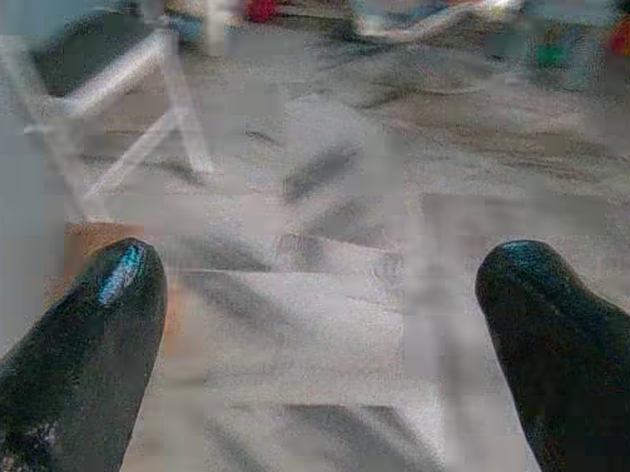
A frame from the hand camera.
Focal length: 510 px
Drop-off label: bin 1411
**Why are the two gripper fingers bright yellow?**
They aren't yellow; both gripper fingers are black or very dark.

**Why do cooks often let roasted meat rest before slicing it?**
Resting helps the meat hold on to its juices when it is cut.

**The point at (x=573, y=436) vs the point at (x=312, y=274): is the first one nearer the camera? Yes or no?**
yes

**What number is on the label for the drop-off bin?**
1411

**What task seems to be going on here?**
Unclear; the camera seems to be moving

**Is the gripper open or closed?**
Open

